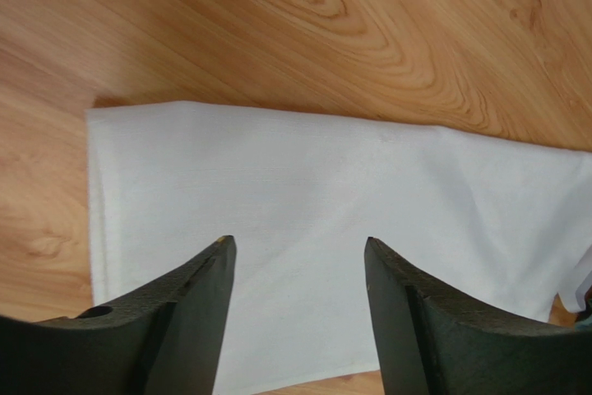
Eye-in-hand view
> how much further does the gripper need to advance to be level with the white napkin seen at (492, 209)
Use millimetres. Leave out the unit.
125
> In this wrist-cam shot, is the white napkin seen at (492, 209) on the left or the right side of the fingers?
right
